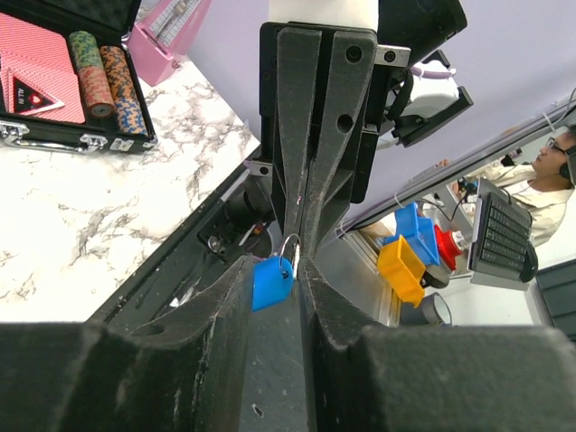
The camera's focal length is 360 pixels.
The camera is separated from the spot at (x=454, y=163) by 77 cm.
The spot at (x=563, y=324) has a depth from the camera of 211 cm.
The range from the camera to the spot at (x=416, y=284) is 101 cm.
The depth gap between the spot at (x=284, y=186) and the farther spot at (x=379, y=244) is 91 cm.
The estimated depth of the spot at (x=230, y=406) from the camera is 9 cm.
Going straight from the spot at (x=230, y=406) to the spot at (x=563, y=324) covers 271 cm.
